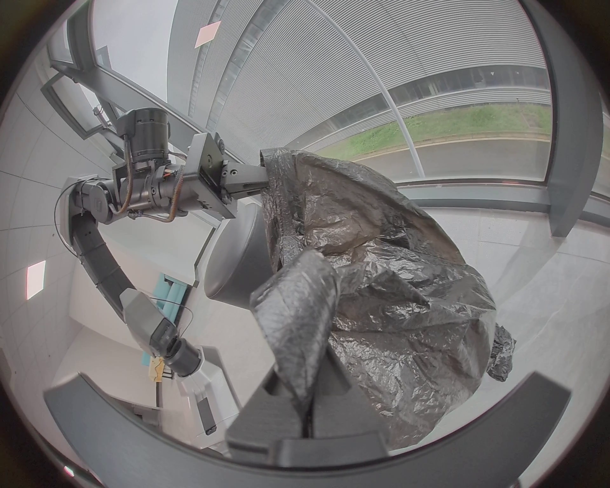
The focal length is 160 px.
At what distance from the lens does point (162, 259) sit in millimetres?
2716

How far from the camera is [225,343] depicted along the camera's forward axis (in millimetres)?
1140

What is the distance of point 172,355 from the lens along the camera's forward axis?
26.7cm

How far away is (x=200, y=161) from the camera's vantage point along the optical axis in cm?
11.1

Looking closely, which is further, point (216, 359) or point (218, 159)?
point (216, 359)

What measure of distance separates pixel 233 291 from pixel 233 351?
955 mm

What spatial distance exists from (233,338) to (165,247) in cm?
301.2

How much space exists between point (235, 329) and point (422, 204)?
1.397 m

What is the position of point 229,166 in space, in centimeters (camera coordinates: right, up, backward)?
(-7.7, 8.1, -15.1)

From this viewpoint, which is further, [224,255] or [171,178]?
[224,255]

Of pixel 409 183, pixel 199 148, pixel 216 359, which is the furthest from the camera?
pixel 409 183

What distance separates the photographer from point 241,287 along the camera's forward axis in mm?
392

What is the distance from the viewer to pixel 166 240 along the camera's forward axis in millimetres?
2831

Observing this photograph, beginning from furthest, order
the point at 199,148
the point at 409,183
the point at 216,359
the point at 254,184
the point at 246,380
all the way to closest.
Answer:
the point at 246,380 > the point at 409,183 > the point at 216,359 > the point at 254,184 > the point at 199,148

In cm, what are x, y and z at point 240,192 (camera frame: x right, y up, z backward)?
(-6.9, 5.7, -16.7)

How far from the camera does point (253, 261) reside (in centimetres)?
39.3

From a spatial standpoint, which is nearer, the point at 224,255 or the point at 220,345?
the point at 224,255

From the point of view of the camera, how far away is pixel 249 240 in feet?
1.260

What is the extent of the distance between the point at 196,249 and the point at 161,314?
3737 millimetres

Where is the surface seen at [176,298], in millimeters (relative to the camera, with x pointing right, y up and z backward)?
(-2817, -1165, -2951)

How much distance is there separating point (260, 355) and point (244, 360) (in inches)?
7.86

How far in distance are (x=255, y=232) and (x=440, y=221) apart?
1.967 ft

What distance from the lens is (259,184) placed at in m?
0.158
